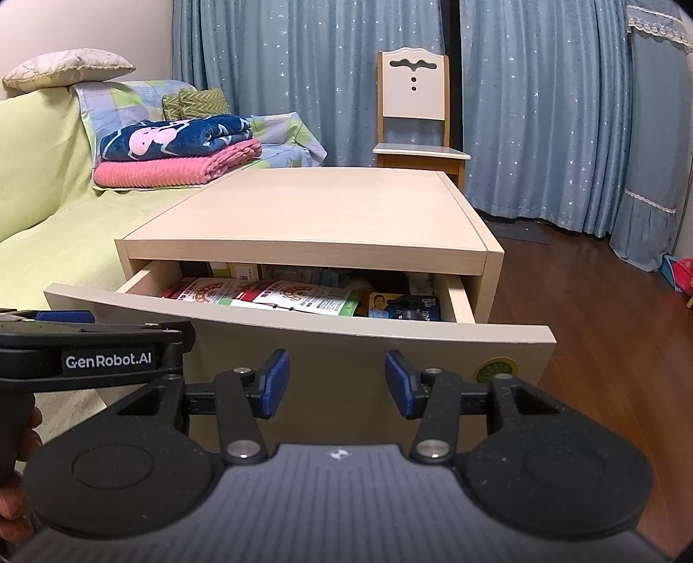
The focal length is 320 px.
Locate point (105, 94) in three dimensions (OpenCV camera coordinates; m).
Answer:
(-0.905, -0.710, 0.871)

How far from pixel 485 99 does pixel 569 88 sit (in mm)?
564

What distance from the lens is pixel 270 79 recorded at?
1.59 metres

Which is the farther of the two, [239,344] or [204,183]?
[204,183]

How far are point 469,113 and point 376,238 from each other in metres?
1.68

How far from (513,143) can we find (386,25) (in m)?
0.97

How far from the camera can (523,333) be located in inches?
5.71

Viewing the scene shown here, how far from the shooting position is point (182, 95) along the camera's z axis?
116.8cm

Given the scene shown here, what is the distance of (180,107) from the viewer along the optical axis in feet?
3.95

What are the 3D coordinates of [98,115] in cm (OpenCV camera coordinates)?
(-89.3, -60.2, 85.3)

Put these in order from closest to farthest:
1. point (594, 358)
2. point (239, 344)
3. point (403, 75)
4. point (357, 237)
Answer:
point (239, 344) → point (357, 237) → point (594, 358) → point (403, 75)

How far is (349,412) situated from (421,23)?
6.294ft

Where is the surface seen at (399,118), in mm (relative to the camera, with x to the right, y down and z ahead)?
(341, -865, 1608)

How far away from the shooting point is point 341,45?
1.44 metres

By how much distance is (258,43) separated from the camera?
1.49 metres

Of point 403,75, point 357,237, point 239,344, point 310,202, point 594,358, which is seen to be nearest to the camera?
point 239,344

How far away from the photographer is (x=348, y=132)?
1675 millimetres

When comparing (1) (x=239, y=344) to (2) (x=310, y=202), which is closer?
(1) (x=239, y=344)

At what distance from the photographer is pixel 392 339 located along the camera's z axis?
14.6 cm

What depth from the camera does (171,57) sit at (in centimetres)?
156.2

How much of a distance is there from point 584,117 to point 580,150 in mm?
207

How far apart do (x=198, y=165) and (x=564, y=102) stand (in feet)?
6.30

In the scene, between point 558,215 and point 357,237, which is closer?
point 357,237
